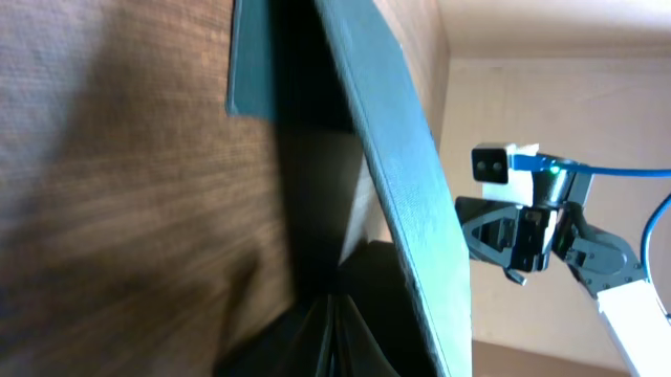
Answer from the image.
If I'm looking through this camera, how far away is the surface at (43, 217)?
Options: 63 mm | 129 mm
63 mm
Which is at less depth: the surface at (158, 197) or the surface at (289, 288)?
Options: the surface at (289, 288) | the surface at (158, 197)
the surface at (158, 197)
Estimate the camera's range to the surface at (438, 47).
Options: 611 mm | 384 mm
611 mm
Estimate the distance between the camera and the surface at (171, 183).
Options: 168 mm | 90 mm | 315 mm | 48 mm
90 mm
The surface at (34, 161) or the surface at (166, 111), farther from camera?
Options: the surface at (34, 161) | the surface at (166, 111)
the surface at (166, 111)
what is distance between the surface at (158, 197) and the surface at (34, 161)
Options: 28 mm | 6 mm | 17 mm | 10 mm
28 mm
Taking depth into account, what's the distance between the surface at (438, 47) and the surface at (166, 111)?
Options: 365 mm | 620 mm | 1052 mm
620 mm
Could you tell me how far apart the surface at (171, 183) and the surface at (289, 288) really are?
Options: 129 mm | 90 mm | 63 mm
90 mm
